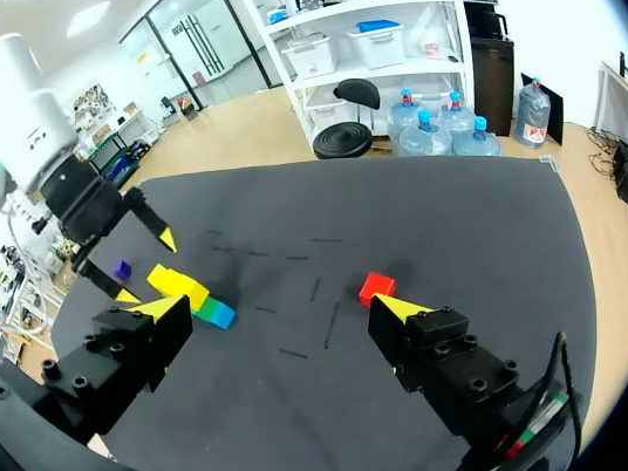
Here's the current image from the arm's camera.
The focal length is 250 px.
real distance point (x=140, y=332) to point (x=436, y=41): 1.9 m.
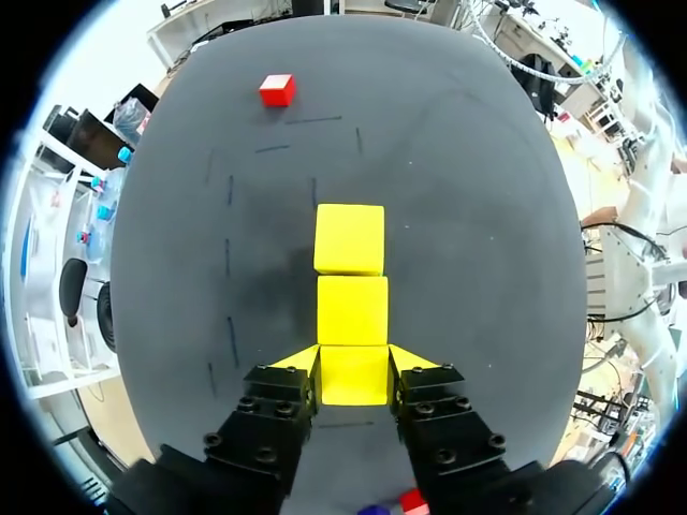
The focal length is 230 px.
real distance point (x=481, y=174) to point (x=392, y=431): 0.3 m.
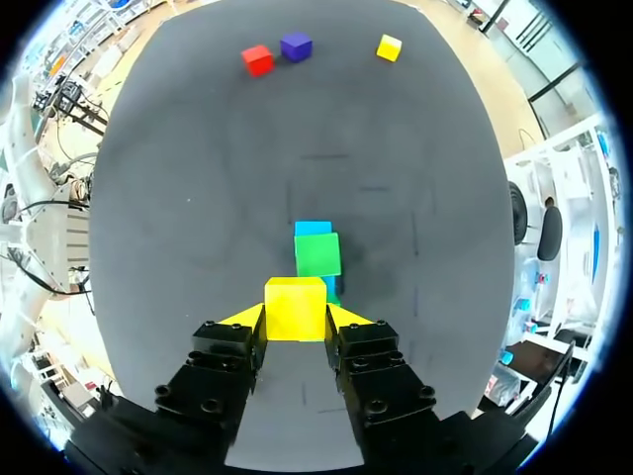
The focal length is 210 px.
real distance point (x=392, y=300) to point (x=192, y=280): 0.2 m.
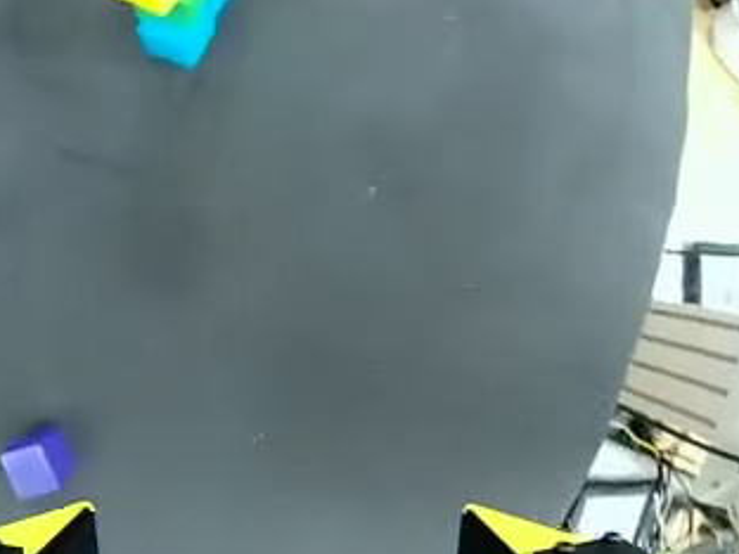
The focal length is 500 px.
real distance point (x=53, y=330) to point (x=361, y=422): 0.2 m.
